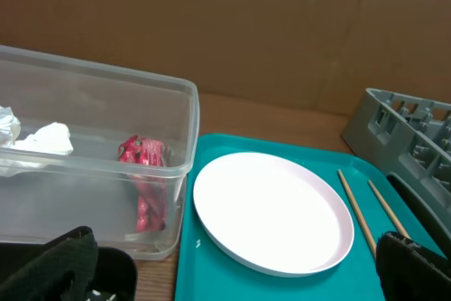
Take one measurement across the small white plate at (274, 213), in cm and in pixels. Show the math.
True size ≈ 18.0 cm
Edges: (197, 177), (347, 253)
Size in pixels = √((347 - 197)² + (253 - 177)²) = 168 px
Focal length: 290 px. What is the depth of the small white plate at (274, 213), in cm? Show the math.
Distance from the camera = focal length · true size / size in pixels = 290 · 18.0 / 168 = 31.1 cm
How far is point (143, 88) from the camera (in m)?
0.35
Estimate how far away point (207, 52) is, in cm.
57.1
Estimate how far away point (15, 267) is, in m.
0.07
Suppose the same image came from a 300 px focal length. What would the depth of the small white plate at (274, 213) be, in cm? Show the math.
Distance from the camera = focal length · true size / size in pixels = 300 · 18.0 / 168 = 32.1 cm
